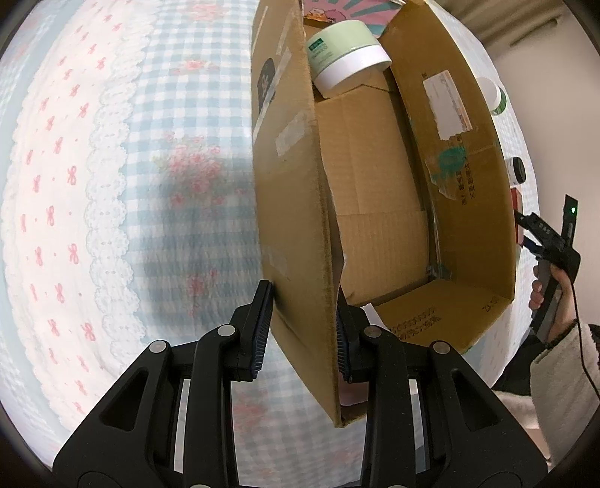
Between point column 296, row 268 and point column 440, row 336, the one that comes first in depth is point column 296, row 268.
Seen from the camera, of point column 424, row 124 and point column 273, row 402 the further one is point column 424, row 124.
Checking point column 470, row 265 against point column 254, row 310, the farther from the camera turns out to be point column 470, row 265.
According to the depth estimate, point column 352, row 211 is 17.4 centimeters from the camera.
